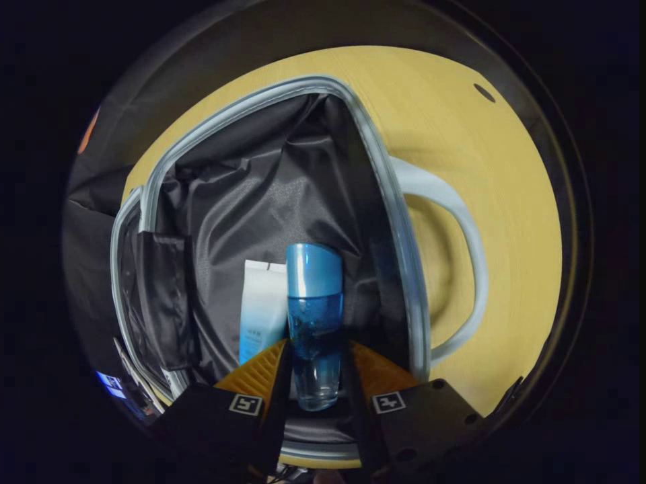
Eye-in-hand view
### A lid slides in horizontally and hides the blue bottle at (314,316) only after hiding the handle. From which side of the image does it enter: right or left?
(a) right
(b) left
(a)

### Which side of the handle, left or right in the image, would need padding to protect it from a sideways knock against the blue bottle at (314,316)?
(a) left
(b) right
(a)

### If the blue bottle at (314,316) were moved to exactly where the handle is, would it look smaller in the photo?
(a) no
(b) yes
(b)

